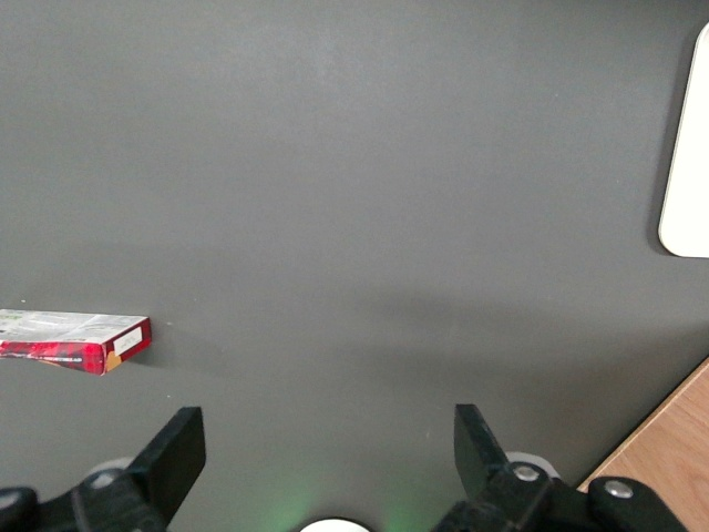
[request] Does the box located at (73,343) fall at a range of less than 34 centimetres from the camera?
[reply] no
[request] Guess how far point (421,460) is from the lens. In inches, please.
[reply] About 24.2 inches from the camera.
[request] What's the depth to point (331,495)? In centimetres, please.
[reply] 64.1 centimetres from the camera.
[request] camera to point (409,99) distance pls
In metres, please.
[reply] The depth is 0.500 metres.
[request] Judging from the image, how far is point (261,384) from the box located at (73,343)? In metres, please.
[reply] Close to 0.236 metres.
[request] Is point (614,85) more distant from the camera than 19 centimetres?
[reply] yes
